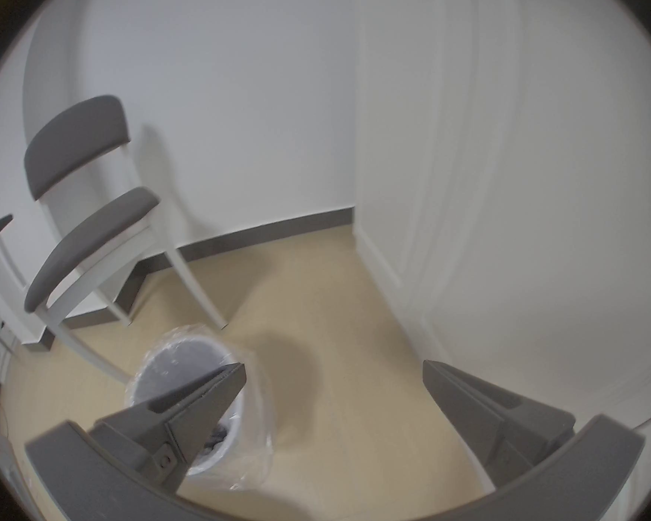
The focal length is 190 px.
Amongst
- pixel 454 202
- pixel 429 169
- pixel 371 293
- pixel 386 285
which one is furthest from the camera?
pixel 371 293

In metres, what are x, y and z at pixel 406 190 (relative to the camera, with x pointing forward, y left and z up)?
(0.372, -0.166, 0.146)

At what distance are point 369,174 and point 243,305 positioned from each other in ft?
1.918

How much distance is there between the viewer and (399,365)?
45.5 centimetres

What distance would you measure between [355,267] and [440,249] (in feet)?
1.490

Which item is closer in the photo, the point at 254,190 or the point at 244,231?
the point at 254,190

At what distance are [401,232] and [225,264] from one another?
2.404 ft

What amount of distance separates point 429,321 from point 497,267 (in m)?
0.211

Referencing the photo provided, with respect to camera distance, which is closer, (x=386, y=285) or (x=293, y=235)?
(x=386, y=285)

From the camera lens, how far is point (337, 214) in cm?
93.0

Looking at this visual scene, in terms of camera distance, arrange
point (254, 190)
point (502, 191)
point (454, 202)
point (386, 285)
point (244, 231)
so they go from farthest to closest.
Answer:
point (244, 231) > point (254, 190) > point (386, 285) > point (454, 202) > point (502, 191)

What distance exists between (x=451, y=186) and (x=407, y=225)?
0.489ft

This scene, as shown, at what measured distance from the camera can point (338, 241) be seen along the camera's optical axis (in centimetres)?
88.6

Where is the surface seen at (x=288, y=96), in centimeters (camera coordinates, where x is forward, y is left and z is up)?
(56.7, 13.5, 58.4)

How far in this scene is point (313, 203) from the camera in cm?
86.7

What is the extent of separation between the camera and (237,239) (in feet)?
2.825

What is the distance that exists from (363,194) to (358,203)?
0.055 meters

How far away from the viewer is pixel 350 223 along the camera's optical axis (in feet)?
3.225

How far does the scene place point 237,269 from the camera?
0.782 m

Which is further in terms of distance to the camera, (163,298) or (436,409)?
(163,298)

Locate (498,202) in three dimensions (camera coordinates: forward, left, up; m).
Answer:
(0.183, -0.211, 0.074)

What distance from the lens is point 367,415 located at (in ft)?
1.208

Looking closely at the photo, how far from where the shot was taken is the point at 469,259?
248mm
